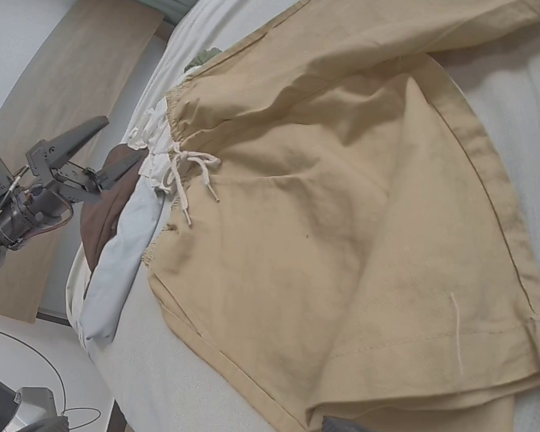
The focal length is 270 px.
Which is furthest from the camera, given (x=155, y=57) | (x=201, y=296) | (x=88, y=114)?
(x=155, y=57)

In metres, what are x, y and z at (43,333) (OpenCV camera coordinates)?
(-0.820, 0.400, 0.698)

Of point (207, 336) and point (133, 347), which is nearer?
point (207, 336)

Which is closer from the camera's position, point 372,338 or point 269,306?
point 372,338

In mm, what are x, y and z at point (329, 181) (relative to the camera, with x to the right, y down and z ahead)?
(39, -23, 184)

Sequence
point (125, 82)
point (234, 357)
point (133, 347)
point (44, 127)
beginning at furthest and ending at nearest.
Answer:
point (125, 82)
point (44, 127)
point (133, 347)
point (234, 357)

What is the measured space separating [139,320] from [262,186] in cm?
23.7

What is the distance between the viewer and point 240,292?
21.3 cm

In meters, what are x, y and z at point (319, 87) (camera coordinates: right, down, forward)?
(0.042, -0.101, 0.216)

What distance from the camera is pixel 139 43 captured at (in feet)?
3.493

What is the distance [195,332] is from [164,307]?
0.063 metres

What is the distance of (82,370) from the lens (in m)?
0.779

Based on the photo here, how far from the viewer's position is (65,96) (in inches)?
32.53

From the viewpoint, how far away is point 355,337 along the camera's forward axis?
107 mm

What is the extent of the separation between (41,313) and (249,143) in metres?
0.921

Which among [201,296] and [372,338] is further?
[201,296]

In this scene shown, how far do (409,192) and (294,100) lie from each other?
14.0cm

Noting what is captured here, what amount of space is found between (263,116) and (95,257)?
1.409ft

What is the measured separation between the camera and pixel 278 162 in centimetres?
23.6

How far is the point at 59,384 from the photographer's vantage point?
2.289ft

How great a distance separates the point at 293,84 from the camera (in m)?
0.222

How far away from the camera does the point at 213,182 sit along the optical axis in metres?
0.309

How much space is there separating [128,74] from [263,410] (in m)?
1.267
